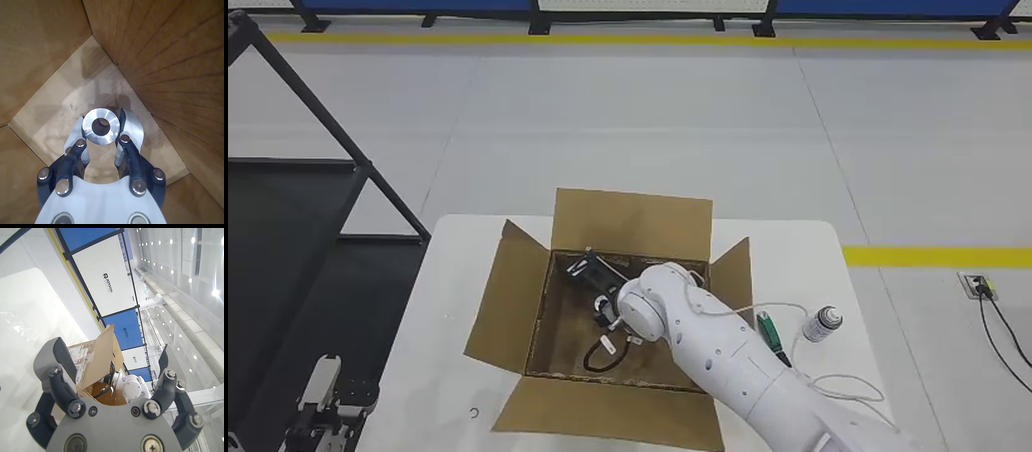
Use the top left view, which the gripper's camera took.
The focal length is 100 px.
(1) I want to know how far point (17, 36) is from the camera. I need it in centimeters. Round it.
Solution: 7 cm
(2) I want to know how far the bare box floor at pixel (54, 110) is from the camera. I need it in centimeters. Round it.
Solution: 17 cm
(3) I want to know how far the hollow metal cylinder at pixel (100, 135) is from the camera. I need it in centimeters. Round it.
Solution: 10 cm
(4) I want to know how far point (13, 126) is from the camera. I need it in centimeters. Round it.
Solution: 18 cm
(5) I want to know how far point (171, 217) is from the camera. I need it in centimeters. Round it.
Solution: 15 cm
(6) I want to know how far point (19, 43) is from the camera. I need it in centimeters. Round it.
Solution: 7 cm
